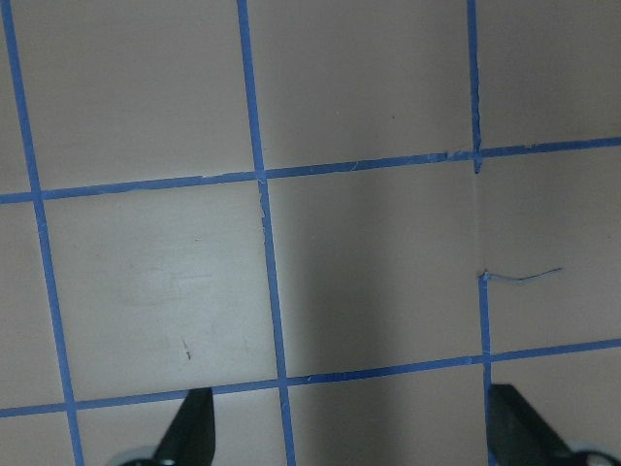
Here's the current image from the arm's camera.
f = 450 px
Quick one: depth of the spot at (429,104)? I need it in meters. 0.495m
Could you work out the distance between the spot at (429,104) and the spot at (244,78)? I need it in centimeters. 20.3cm
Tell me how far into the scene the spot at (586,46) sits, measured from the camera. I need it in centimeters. 49.7cm
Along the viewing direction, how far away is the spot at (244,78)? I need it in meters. 0.481m
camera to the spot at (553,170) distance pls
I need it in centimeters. 51.1cm
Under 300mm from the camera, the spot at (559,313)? no
